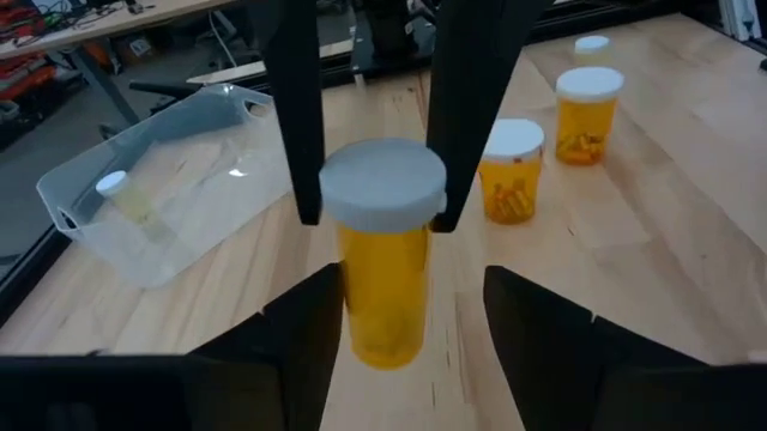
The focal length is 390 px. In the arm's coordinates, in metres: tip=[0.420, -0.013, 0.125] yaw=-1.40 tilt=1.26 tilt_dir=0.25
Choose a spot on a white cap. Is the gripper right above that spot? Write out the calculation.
White cap: at (385, 174)
Going straight down, the gripper lands at: (421, 287)
Gap right in the image ≈ -0.001 m
Gap up in the image ≈ -0.004 m
Image right, in the arm's axes = (cos(yaw), sin(yaw)) = (cos(-1.40), sin(-1.40)) = (0.170, -0.985)
Image up, in the arm's axes = (-sin(yaw), cos(yaw)) = (0.985, 0.170)
Move = gap right × image right + gap up × image up = -0.001 × (0.170, -0.985) + (-0.004) × (0.985, 0.170) = (-0.004, 0.000) m
Goal = tip + move = (0.420, -0.013) + (-0.004, 0.000) = (0.416, -0.013) m
Length of the move = √((-0.004)² + 0.000²) = 0.004 m
Lined up (within 0.02 m)? 0.004 < 0.02, so yes
